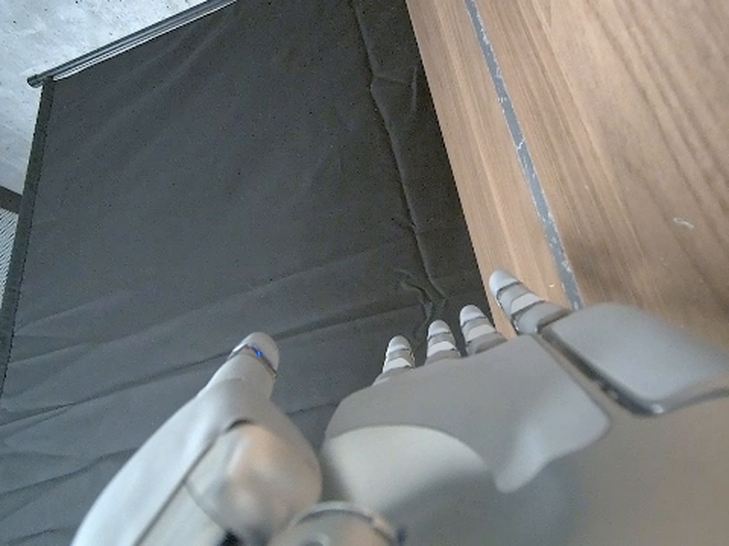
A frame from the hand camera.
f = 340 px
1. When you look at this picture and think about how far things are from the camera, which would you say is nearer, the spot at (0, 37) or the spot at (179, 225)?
the spot at (179, 225)
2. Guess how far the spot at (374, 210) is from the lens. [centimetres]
approximately 56.9 centimeters
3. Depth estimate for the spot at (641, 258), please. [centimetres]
approximately 14.0 centimeters
